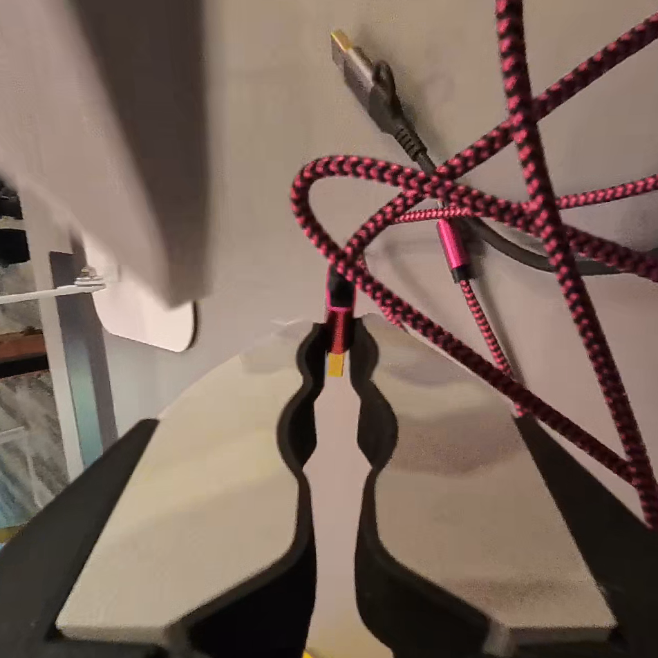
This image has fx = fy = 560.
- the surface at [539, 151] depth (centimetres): 8.5
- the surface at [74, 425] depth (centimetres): 60.2
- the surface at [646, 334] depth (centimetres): 15.7
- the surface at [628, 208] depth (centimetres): 15.6
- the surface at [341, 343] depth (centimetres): 12.6
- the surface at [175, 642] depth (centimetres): 6.0
